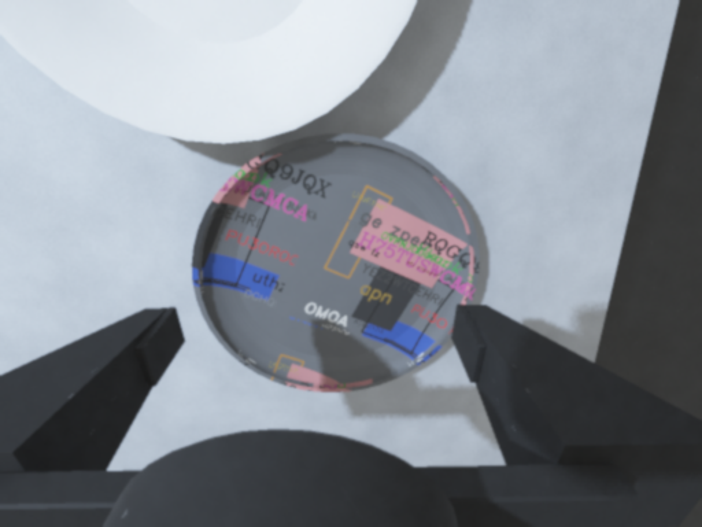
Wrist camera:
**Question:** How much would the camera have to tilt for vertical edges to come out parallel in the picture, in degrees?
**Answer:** 65

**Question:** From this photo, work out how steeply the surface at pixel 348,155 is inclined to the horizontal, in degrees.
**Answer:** 24

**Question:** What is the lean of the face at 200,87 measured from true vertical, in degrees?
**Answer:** 58

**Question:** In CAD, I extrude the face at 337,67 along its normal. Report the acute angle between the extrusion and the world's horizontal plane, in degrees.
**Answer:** 58

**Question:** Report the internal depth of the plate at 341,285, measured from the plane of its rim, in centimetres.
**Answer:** 1

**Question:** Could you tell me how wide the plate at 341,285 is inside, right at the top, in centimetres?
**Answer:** 13

